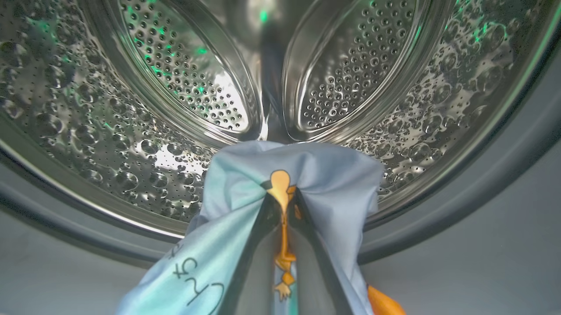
Depth to the surface at x=326, y=138, please. (Unit: centimetres)
about 38.0 centimeters
Give me the direct distance from the surface at x=340, y=84 to the surface at x=341, y=124. (Unit: centimetres)
about 6.7 centimeters
Tell me how far into the scene the surface at x=291, y=39 sits, measured from the camera. (Unit: centimetres)
about 29.6 centimeters
So how far is the surface at x=291, y=39 from the surface at x=327, y=61 (centimetres)?
about 6.5 centimeters
13 centimeters — is the surface at x=251, y=39 closer than that to the camera? Write 1 for yes and 0 for no.
0
Where along the depth axis is the surface at x=368, y=17, counting from the camera (centimetres)?
about 28.1 centimeters
